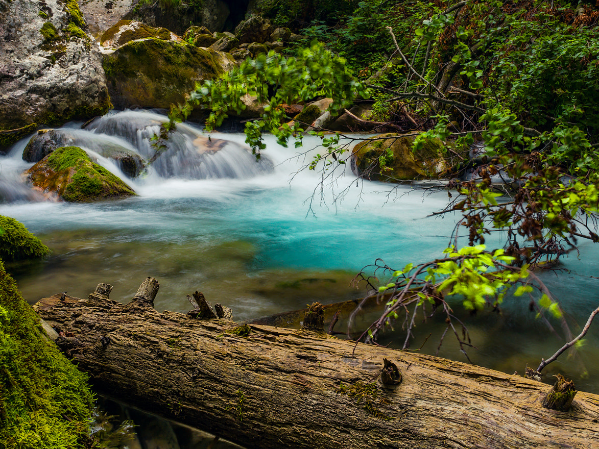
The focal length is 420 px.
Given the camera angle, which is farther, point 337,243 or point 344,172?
point 344,172

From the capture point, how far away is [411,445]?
1.69 meters

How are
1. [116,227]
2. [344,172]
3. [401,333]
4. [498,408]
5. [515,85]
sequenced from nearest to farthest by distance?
[498,408]
[401,333]
[515,85]
[116,227]
[344,172]

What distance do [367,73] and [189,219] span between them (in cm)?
490

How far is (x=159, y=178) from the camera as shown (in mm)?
9311

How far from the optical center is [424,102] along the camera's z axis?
4.07 metres

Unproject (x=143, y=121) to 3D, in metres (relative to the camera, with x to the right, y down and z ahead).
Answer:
(-3.76, -2.51, 10.00)

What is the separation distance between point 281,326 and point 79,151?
21.1 ft

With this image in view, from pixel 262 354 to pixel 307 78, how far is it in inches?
52.7

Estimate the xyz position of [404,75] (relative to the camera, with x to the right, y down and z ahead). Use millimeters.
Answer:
(988, -1421, 3879)

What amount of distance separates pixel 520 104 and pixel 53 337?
560 cm

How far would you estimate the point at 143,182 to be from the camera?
8.95 metres

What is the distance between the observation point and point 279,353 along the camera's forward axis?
6.96 ft

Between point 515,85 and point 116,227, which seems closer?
point 515,85

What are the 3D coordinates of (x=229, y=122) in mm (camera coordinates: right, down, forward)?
(-2051, -3021, 12095)

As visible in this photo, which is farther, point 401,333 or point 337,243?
point 337,243

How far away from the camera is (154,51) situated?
11.2 metres

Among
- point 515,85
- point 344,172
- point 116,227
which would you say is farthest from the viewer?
point 344,172

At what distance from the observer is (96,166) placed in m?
7.82

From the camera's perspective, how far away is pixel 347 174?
31.0 ft

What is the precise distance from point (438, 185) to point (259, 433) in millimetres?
6419

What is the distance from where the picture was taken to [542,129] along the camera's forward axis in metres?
6.51

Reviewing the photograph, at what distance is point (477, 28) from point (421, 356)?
177 inches
